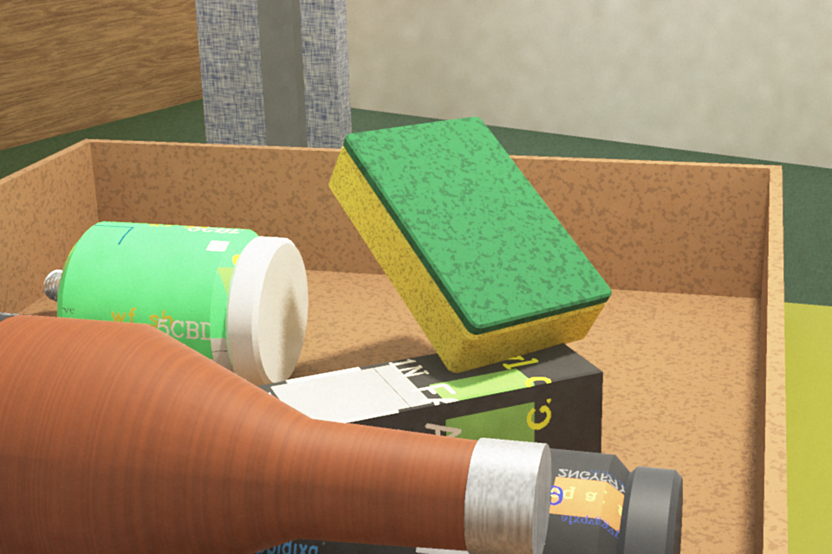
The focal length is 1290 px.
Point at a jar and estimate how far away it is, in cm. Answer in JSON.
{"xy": [195, 291], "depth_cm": 55.7}
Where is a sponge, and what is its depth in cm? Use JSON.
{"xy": [466, 241], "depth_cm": 52.4}
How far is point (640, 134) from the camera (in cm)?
421.0
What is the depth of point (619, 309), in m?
0.681
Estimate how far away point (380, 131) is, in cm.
55.6
